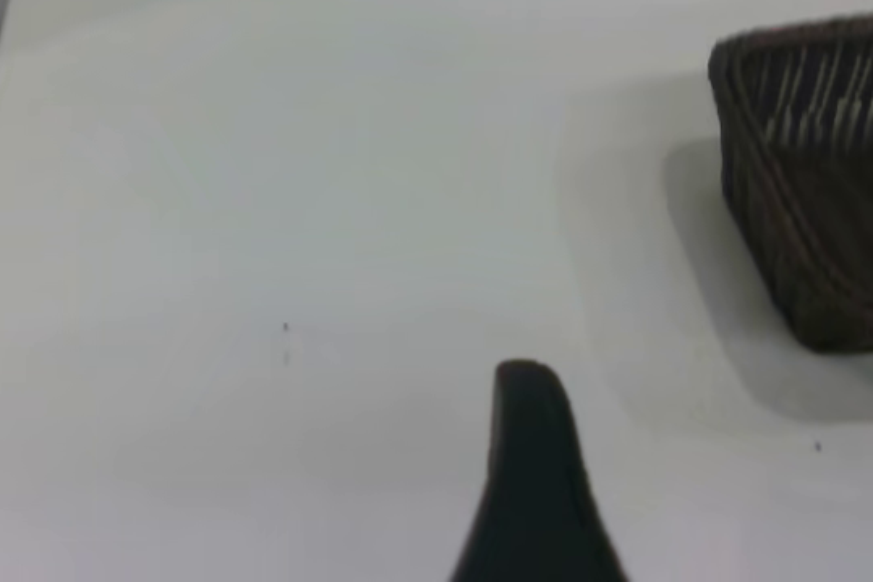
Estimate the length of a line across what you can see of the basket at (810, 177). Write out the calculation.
Actual span ≈ 17.4 cm
Edges: (790, 26), (790, 326)
Span in pixels = 326 - 26 = 300 px
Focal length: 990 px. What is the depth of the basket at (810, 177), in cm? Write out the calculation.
Depth = focal length · actual span / span in pixels = 990 · 17.4 / 300 = 57.4 cm
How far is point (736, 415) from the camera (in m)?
0.524
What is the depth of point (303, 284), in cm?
59.5
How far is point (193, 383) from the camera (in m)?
0.559
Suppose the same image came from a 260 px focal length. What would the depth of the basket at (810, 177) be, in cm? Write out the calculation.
Depth = focal length · actual span / span in pixels = 260 · 17.4 / 300 = 15.1 cm
